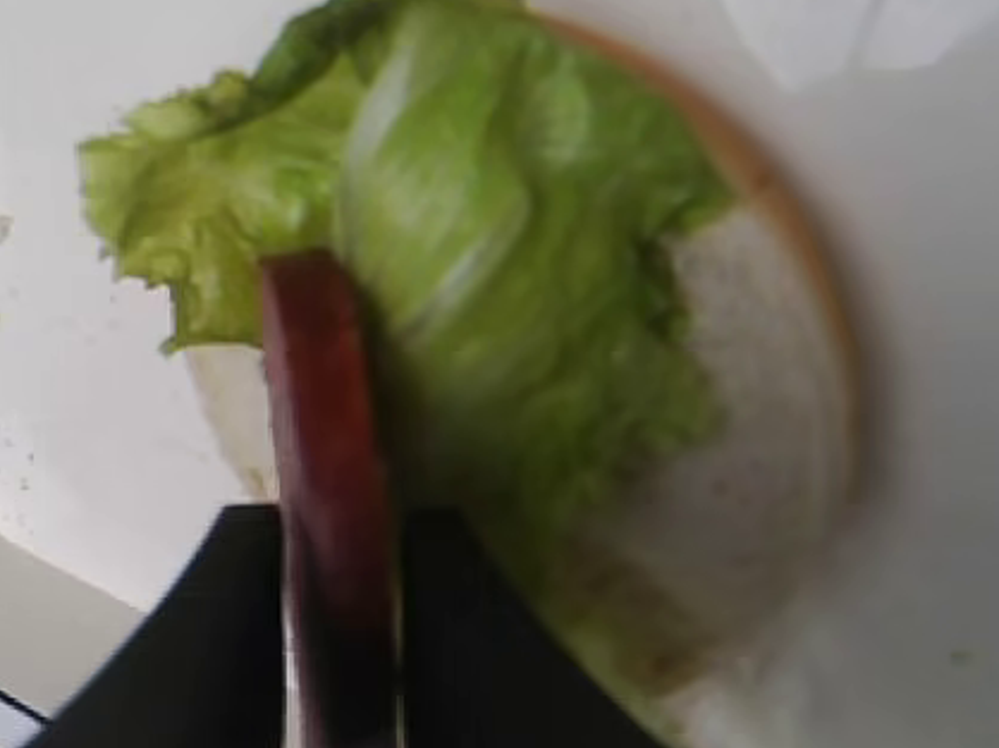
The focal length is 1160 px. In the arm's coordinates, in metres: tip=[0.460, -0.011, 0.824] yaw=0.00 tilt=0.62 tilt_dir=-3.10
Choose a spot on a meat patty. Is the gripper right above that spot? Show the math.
Meat patty: at (333, 505)
Going straight down, the gripper lands at: (556, 406)
Error right in the image ≈ 0.005 m (measured parallel to the ground, though from here the point appears left of the landing spot)
Error up in the image ≈ 0.018 m (measured parallel to the ground, though from here the point appears below the landing spot)
Image right, in the arm's axes = (cos(yaw), sin(yaw)) = (cos(0.00), sin(0.00)) = (1.000, 0.000)
Image up, in the arm's axes = (-sin(yaw), cos(yaw)) = (0.000, 1.000)
Move = error right × image right + error up × image up = 0.005 × (1.000, 0.000) + 0.018 × (0.000, 1.000) = (0.005, 0.018) m
Goal = tip + move = (0.460, -0.011) + (0.005, 0.018) = (0.465, 0.007) m
Distance to move = √(0.005² + 0.018²) = 0.019 m
Lined up (within 0.02 m)? 0.019 < 0.02, so yes
